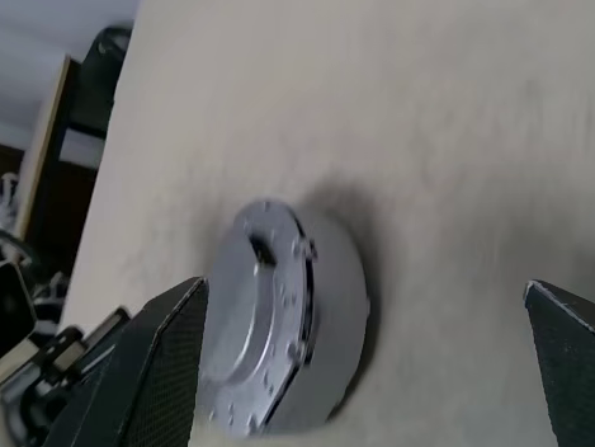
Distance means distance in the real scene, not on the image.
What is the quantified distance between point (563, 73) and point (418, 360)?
9.5 centimetres

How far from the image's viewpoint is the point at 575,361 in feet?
0.270

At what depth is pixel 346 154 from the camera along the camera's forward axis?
0.217 metres

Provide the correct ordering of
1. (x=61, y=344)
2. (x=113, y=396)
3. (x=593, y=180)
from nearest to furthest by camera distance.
1. (x=113, y=396)
2. (x=593, y=180)
3. (x=61, y=344)

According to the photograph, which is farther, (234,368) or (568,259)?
(234,368)

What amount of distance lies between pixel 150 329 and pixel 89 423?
0.059 ft

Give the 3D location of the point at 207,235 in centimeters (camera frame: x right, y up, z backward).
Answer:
(-5.8, -0.8, -32.6)

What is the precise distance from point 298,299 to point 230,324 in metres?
0.032

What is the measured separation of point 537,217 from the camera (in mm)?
133

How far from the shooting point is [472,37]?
0.171 metres

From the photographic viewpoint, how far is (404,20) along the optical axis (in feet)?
0.676

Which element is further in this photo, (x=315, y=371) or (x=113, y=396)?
(x=315, y=371)

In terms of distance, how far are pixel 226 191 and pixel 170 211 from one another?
0.095 m

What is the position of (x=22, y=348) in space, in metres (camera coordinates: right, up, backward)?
(-0.132, -0.060, -0.242)

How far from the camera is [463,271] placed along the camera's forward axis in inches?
5.94

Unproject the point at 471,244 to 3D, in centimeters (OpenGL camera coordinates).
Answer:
(5.3, -0.6, -15.1)

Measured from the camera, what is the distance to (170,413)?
78 mm

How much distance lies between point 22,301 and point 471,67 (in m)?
0.230

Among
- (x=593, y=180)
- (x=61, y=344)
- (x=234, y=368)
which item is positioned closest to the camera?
(x=593, y=180)

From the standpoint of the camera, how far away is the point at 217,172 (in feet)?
1.109

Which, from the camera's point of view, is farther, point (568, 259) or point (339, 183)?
point (339, 183)

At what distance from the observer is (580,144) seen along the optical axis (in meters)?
0.128

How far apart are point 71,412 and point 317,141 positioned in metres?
0.188
